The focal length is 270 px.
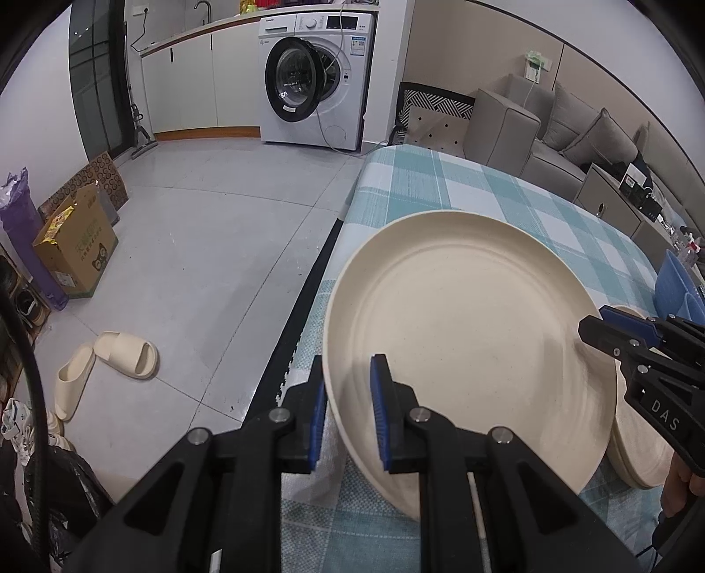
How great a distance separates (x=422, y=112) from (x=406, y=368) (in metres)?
1.990

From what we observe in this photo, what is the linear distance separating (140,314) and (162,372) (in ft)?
0.769

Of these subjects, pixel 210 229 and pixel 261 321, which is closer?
pixel 261 321

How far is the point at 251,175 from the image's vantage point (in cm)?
119.5

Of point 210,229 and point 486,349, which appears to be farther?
point 210,229

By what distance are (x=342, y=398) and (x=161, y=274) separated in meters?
0.920

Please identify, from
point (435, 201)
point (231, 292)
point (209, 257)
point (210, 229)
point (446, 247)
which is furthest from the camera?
point (210, 229)

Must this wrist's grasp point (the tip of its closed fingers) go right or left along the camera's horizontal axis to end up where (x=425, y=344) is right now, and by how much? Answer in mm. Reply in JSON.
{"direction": "right", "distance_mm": 42}

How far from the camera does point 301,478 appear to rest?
0.374 feet

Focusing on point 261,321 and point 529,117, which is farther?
point 529,117

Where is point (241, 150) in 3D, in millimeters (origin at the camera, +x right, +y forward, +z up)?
(-669, 1399, 877)

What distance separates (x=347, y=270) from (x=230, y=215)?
101.4 centimetres

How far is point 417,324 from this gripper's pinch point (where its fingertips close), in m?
0.045

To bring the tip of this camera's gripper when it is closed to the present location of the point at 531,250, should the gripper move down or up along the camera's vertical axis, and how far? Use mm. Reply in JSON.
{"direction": "up", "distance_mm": 66}

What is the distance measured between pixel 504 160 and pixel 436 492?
4.486 feet

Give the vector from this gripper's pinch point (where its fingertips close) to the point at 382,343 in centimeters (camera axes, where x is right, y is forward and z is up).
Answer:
(1.7, 1.0, 0.8)

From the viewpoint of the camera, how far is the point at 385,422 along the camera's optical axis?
0.244 ft

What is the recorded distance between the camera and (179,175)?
1.200 meters

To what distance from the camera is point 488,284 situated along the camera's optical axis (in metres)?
0.165

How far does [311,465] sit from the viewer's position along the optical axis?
0.208 feet

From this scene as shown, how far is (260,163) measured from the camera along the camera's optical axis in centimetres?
127.8

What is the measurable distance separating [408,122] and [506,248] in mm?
1909

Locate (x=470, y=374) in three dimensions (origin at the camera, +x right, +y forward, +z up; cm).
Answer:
(6.6, 13.3, -4.5)

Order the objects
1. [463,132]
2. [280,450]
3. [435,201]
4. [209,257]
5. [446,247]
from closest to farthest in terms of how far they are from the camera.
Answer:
[280,450] → [446,247] → [435,201] → [209,257] → [463,132]

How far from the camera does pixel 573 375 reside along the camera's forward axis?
133 mm

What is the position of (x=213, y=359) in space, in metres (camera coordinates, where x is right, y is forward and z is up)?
(-0.346, 0.611, -0.171)

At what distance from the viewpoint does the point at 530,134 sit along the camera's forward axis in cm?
84.9
